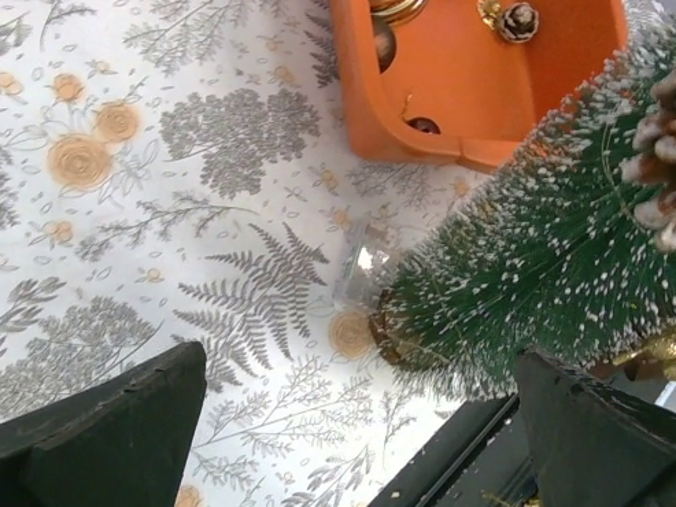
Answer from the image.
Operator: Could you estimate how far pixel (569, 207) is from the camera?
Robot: 194 millimeters
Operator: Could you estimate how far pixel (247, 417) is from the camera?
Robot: 391 millimeters
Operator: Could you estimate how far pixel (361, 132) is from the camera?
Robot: 417 millimeters
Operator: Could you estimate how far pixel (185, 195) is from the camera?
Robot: 411 millimeters
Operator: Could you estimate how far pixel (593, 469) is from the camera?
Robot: 94 millimeters
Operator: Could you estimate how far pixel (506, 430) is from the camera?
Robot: 472 millimeters
